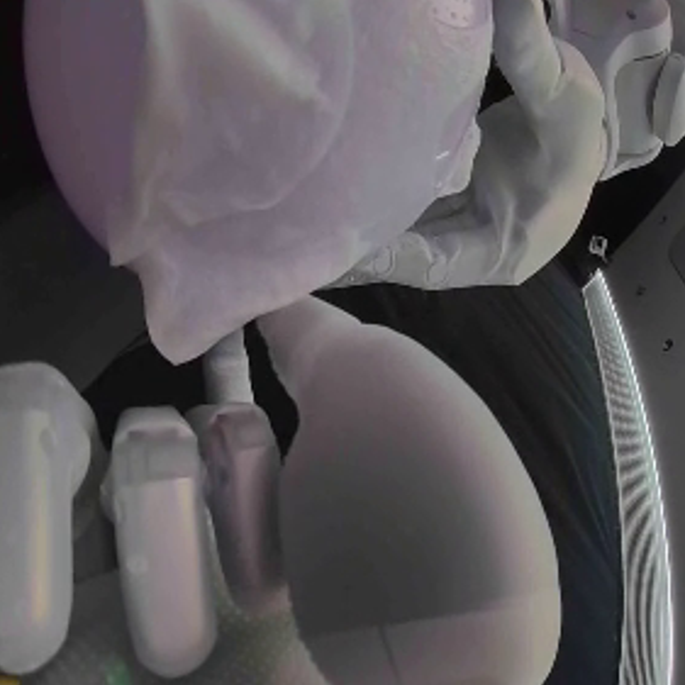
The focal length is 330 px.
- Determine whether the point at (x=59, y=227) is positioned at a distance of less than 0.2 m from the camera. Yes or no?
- Yes.
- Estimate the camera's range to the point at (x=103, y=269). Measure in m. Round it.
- 0.17 m.
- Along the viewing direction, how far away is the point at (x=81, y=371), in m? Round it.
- 0.19 m.
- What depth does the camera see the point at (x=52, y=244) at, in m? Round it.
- 0.13 m.
